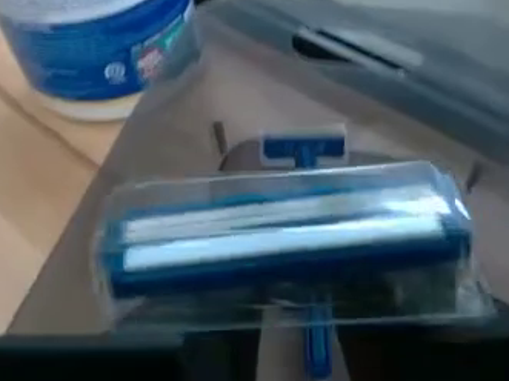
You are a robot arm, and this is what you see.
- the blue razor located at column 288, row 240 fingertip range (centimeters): 5.8
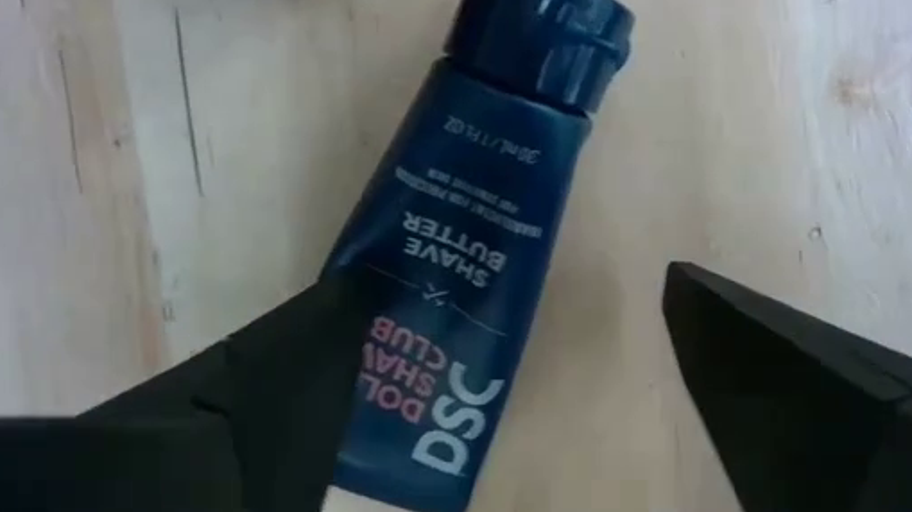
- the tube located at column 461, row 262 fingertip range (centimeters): 2.3
